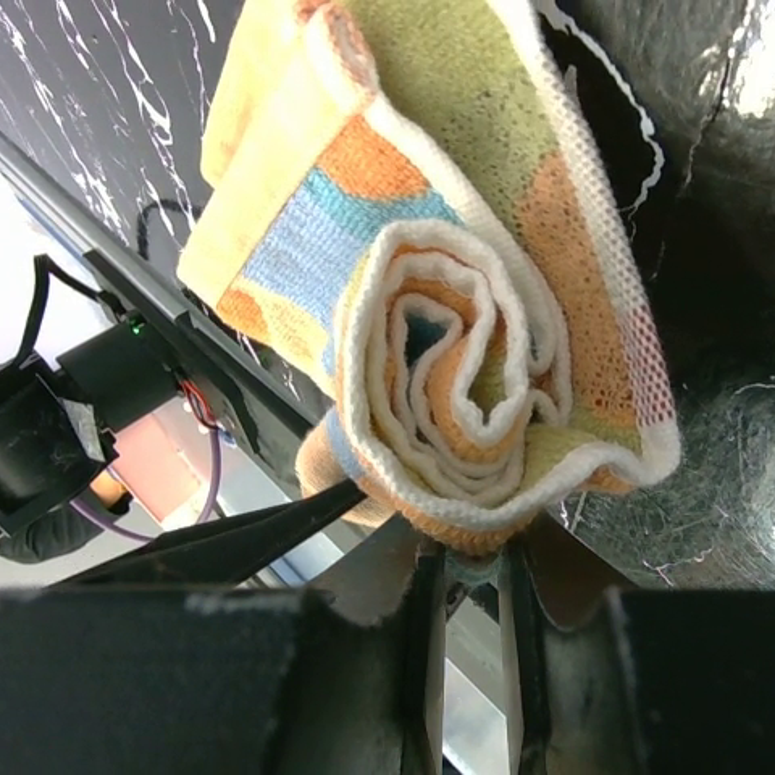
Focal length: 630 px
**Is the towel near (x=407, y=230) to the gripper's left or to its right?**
left

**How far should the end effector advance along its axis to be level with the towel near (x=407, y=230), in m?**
0.007 m

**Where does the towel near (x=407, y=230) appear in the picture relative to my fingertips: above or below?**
above

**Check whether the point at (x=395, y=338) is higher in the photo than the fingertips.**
yes

